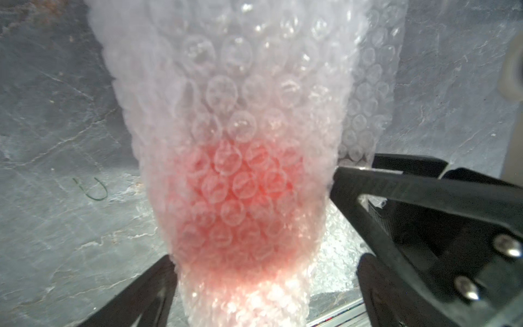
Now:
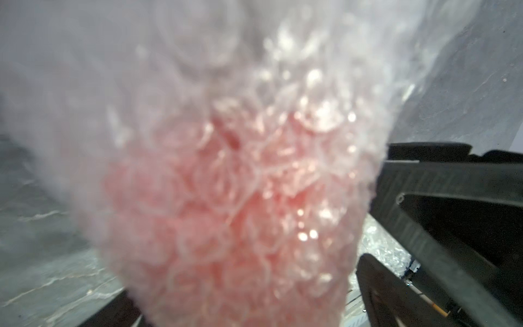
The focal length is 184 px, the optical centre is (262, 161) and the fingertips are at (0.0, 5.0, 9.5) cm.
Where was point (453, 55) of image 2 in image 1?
[433, 122]
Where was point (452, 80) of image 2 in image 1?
[434, 140]
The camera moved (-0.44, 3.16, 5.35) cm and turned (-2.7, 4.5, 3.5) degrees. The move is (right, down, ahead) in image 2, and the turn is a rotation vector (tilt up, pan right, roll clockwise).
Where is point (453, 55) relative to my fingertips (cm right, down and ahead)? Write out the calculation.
In image 1: (433, 122)
Lens distortion: small
Corrected for the turn = (433, 122) rotated by (2.7, -4.5, -3.5) degrees = (407, 106)
Disparity in y = 106 - 55 = 51 px
Pixels from centre = 106 - 161 = -55 px
Depth = (focal length * move down - pixels from centre * move ahead) / disparity = (184 * 3.16 - (-55) * 5.35) / 51 = (581.44 - (-294.25)) / 51 = 875.69 / 51 = 17.2 cm
Right of the camera ~ 18.0 cm
Down from the camera ~ -9.3 cm
Offset = (right, down, depth) - fingertips = (18.0, -9.3, 17.2) - (0.0, 5.0, 9.5) = (18.0, -14.3, 7.7) cm
Between the fingers? no
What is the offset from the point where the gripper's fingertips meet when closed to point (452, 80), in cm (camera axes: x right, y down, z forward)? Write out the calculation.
In image 1: (434, 140)
Lens distortion: small
Corrected for the turn = (434, 140) rotated by (2.7, -4.5, -3.5) degrees = (408, 123)
Disparity in x = 408 - 452 = -44 px
Pixels from centre = 408 - 262 = 146 px
Depth = (focal length * move right - pixels from centre * move ahead) / disparity = (184 * (-0.44) - 146 * 5.35) / (-44) = (-80.96 - 781.1) / (-44) = -862.06 / (-44) = 19.6 cm
Right of the camera ~ 20.4 cm
Down from the camera ~ -8.1 cm
Offset = (right, down, depth) - fingertips = (20.4, -8.1, 19.6) - (0.0, 5.0, 9.5) = (20.4, -13.1, 10.1) cm
Between the fingers? no
